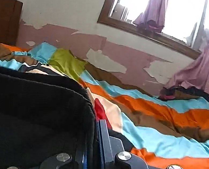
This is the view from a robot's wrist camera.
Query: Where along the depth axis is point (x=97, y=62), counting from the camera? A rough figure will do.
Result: 1.4 meters
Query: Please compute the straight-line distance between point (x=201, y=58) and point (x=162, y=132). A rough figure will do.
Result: 0.8 meters
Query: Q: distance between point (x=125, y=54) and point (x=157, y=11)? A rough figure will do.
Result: 0.5 meters
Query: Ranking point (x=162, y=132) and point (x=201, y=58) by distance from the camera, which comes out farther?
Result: Point (x=201, y=58)
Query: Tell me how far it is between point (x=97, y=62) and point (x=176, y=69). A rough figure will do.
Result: 0.7 meters
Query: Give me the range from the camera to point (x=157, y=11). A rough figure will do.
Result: 1.2 meters
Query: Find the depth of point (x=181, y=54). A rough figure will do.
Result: 1.3 meters
